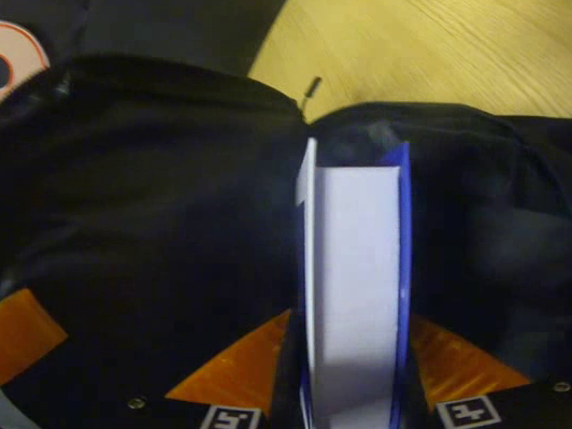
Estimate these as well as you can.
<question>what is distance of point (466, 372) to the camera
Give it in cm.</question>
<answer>9.3 cm</answer>
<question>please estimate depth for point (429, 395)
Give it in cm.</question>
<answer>8.5 cm</answer>
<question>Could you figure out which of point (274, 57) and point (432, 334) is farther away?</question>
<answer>point (274, 57)</answer>
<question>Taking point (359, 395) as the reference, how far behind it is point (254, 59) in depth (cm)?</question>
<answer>45.8 cm</answer>
